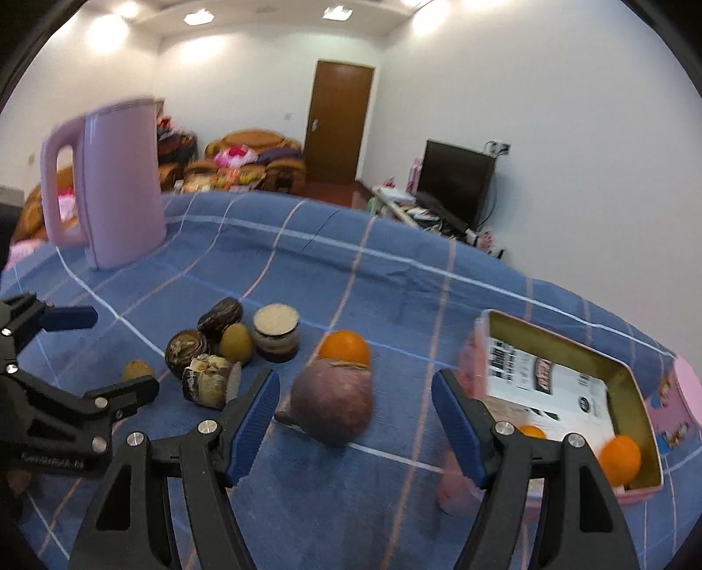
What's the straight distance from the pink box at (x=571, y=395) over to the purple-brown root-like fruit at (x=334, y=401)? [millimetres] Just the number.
233
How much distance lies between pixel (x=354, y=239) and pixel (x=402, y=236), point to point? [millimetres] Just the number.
49
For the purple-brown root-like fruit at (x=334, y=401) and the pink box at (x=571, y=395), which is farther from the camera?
pink box
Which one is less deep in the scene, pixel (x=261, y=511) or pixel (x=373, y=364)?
pixel (x=261, y=511)
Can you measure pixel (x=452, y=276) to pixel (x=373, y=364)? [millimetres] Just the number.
116
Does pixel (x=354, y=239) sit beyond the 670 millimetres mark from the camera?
No
